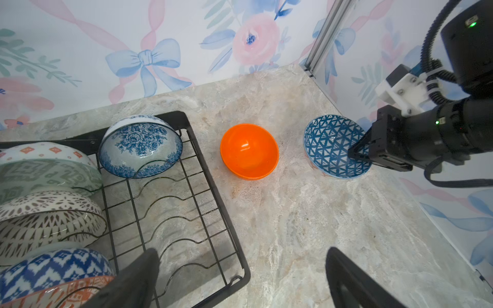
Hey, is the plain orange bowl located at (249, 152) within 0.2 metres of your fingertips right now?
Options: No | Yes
No

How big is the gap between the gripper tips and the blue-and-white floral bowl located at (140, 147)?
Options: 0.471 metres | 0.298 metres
0.298 metres

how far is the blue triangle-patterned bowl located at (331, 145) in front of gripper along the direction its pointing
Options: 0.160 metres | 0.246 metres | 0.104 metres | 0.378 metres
0.246 metres

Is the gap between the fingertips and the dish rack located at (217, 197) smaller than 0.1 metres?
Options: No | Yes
No

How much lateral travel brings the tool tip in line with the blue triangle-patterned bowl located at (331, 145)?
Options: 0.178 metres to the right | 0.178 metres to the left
0.178 metres to the right

